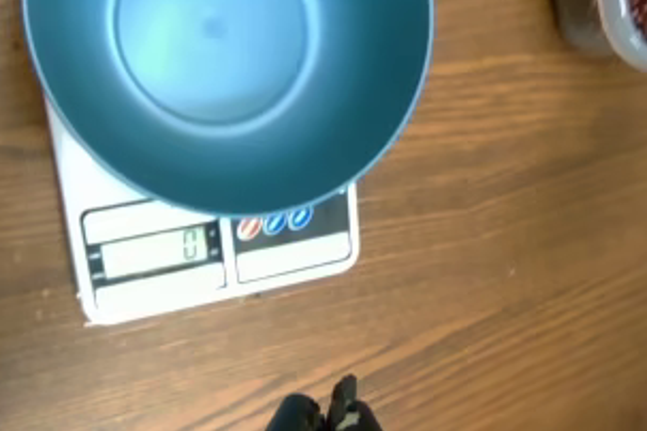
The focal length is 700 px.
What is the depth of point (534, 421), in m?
0.479
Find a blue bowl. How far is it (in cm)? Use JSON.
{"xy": [229, 5], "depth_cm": 33.4}
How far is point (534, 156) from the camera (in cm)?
45.7
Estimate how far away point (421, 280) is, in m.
0.434
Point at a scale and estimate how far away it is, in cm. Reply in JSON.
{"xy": [163, 257], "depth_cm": 35.5}
